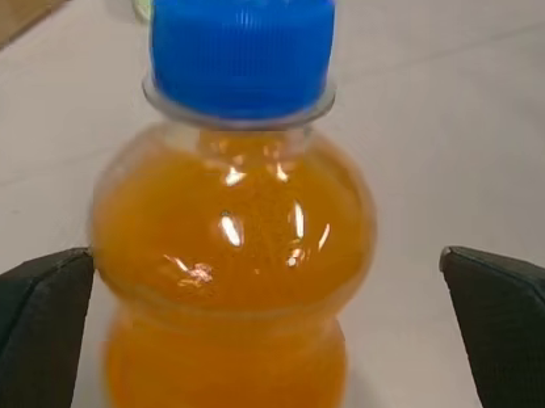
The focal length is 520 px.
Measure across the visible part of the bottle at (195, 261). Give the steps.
Physical size ≈ 5.6 cm
Opposite edges: (96, 261), (369, 261)
Apparent size = 369 − 96 = 273 px
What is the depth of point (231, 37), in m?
0.07
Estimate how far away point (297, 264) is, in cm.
8.8
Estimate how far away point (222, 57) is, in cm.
7.2
